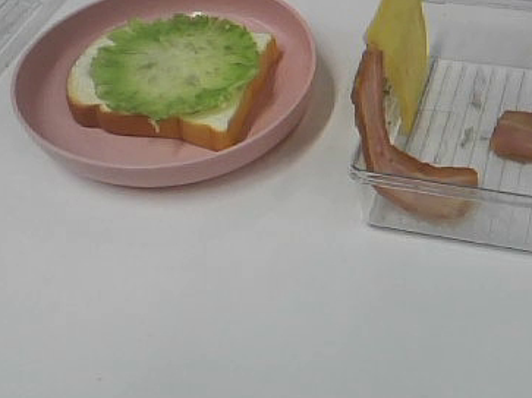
Would tapping the cheese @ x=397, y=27 from the right move it closer to the middle of the image?
yes
Which image half, left or right, should the arm drop a lid in so it shares a side with the cheese?
right
